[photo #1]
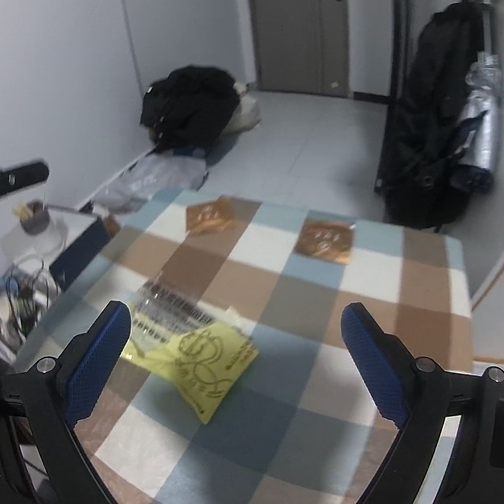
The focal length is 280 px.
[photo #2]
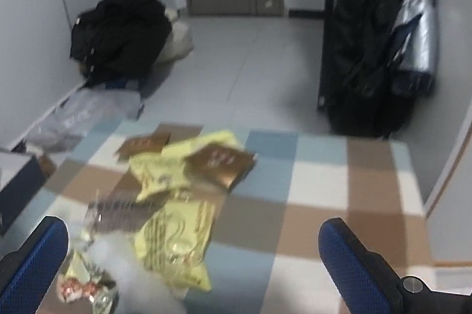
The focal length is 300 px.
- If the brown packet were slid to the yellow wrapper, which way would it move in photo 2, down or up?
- Down.
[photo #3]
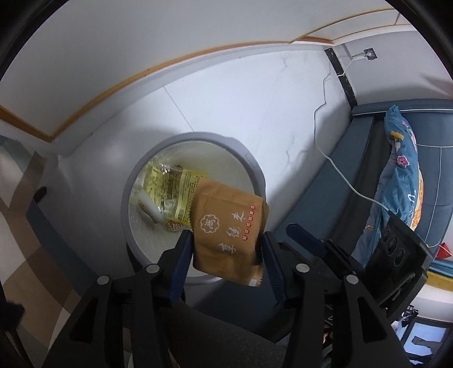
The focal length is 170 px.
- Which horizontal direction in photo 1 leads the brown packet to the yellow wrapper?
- Left.
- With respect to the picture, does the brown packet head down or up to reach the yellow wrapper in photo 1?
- Down.
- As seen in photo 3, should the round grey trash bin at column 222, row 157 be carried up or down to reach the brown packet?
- Down.
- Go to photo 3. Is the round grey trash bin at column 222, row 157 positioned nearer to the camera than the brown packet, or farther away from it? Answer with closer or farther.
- Farther.
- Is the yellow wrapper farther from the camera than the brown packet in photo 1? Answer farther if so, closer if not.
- Closer.
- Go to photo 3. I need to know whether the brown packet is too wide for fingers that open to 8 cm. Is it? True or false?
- False.
